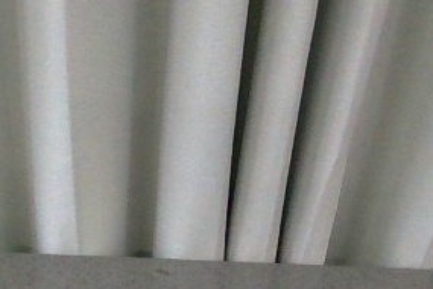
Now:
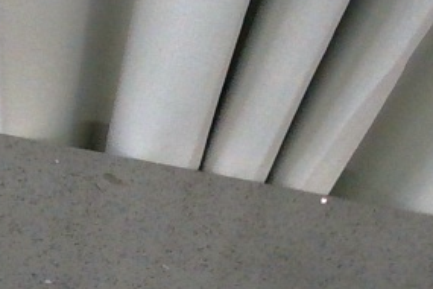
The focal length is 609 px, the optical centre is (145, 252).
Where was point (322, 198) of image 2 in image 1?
[319, 266]
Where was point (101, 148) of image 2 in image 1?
[149, 254]
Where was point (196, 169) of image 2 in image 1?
[222, 260]
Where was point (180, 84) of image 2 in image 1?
[199, 195]
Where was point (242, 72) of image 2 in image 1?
[240, 181]
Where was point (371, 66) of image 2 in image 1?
[326, 159]
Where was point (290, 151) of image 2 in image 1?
[288, 235]
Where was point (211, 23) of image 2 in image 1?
[213, 149]
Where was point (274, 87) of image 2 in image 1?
[264, 186]
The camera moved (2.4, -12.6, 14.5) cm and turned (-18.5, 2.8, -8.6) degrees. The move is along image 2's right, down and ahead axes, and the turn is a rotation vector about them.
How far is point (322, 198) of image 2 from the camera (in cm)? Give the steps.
Same point in image 1: (319, 266)
Lens distortion: small
Corrected for the turn = (319, 266) rotated by (18.5, -2.8, 8.6) degrees = (304, 91)
Disparity in y = 91 - 198 = -107 px
Pixels from centre = 91 - 252 = -161 px
Depth = (focal length × move down - pixels from centre × move ahead) / disparity = (609 × (-12.6) - (-161) × 14.5) / (-107) = (-7673.4 - (-2334.5)) / (-107) = -5338.9 / (-107) = 49.9 cm
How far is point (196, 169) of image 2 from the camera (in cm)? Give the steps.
Same point in image 1: (222, 260)
Lens distortion: small
Corrected for the turn = (222, 260) rotated by (18.5, -2.8, 8.6) degrees = (208, 68)
Disparity in y = 68 - 169 = -101 px
Pixels from centre = 68 - 252 = -184 px
Depth = (focal length × move down - pixels from centre × move ahead) / disparity = (609 × (-12.6) - (-184) × 14.5) / (-101) = (-7673.4 - (-2668)) / (-101) = -5005.4 / (-101) = 49.6 cm
